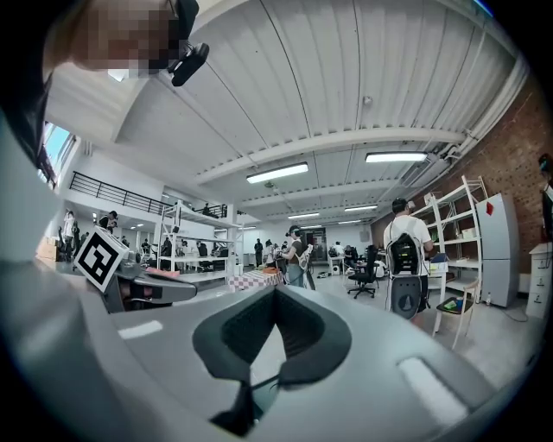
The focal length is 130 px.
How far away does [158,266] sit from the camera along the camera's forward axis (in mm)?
1793

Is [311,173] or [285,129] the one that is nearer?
[285,129]

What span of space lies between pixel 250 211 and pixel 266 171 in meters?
2.70

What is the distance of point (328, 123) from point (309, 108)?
38.4 cm

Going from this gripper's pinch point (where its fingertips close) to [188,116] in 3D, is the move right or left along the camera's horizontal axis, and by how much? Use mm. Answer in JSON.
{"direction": "left", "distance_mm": 1205}

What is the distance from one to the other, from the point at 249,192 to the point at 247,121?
2.39 metres

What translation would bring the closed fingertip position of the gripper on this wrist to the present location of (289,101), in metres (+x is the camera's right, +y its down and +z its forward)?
(0.167, -1.527, 1.159)

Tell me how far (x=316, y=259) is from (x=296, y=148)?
4.93 metres

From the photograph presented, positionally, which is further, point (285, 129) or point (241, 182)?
point (241, 182)

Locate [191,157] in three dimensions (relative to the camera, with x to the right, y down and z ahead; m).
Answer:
(-1.666, -1.238, 2.125)

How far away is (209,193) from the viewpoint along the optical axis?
3.22 m

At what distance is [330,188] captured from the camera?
3.49m

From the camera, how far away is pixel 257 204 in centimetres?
419.2

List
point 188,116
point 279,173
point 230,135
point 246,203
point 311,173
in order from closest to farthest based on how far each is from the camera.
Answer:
1. point 188,116
2. point 230,135
3. point 279,173
4. point 311,173
5. point 246,203

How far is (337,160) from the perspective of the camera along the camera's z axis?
7.800 ft

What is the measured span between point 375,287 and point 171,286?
414.5cm

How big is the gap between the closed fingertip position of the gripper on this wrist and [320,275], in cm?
544.4

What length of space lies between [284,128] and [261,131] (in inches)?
13.93

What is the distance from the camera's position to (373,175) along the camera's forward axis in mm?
2810

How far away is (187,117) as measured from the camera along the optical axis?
51.43 inches

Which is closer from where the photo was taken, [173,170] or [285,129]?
[285,129]

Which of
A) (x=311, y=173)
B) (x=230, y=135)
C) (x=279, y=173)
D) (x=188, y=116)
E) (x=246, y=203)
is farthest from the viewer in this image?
(x=246, y=203)

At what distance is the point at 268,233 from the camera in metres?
5.30

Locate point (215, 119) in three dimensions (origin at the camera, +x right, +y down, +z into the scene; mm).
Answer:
(-822, -1363, 1390)

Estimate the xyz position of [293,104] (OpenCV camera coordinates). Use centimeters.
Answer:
(20.7, -146.2, 131.0)

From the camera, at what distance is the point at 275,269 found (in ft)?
8.00

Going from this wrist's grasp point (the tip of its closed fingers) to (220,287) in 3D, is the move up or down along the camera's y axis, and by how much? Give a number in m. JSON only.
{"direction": "down", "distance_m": 1.730}
